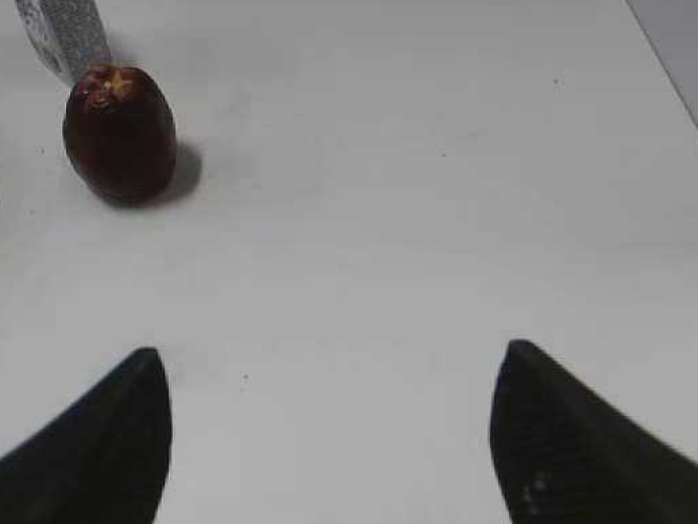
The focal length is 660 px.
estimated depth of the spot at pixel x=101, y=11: 57 centimeters
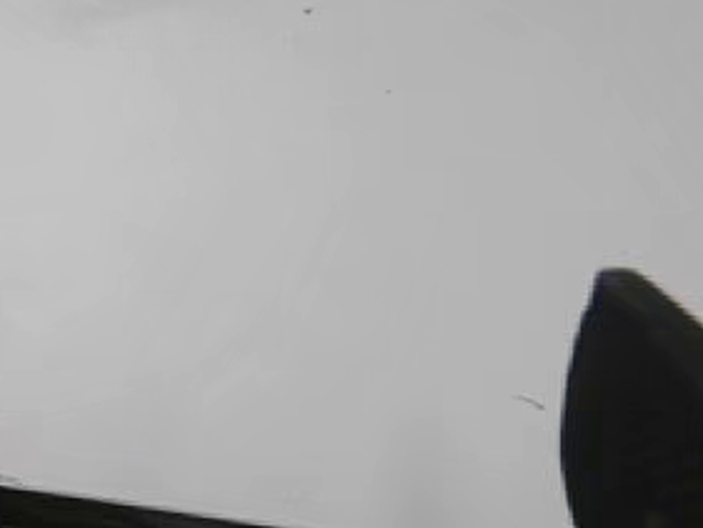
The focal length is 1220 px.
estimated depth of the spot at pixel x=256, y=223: 28 centimeters
